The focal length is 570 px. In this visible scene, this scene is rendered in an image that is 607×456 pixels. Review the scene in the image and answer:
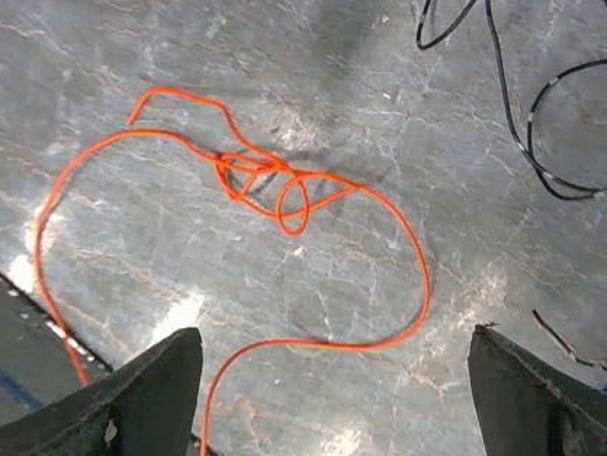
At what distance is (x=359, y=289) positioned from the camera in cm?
23.5

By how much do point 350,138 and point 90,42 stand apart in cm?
12.1

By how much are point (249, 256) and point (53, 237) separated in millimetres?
109

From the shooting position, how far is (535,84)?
190 millimetres

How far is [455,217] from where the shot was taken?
0.212m

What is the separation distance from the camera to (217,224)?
9.95 inches

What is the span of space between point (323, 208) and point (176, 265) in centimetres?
8.0

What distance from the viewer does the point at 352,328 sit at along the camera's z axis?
24.2 cm

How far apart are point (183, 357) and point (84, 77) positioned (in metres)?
0.169

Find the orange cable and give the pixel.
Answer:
[272, 193]

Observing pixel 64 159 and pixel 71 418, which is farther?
pixel 64 159

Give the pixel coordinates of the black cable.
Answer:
[574, 193]

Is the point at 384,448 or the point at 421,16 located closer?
the point at 421,16

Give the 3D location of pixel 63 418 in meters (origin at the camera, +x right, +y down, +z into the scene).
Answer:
(-0.038, 0.030, 0.090)

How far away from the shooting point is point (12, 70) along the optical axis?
0.891 feet

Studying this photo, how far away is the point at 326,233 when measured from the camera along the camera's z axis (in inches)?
9.22

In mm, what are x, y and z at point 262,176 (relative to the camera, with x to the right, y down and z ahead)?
(-17, -21, 238)

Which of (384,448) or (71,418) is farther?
(384,448)

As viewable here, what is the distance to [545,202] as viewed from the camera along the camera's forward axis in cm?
19.9
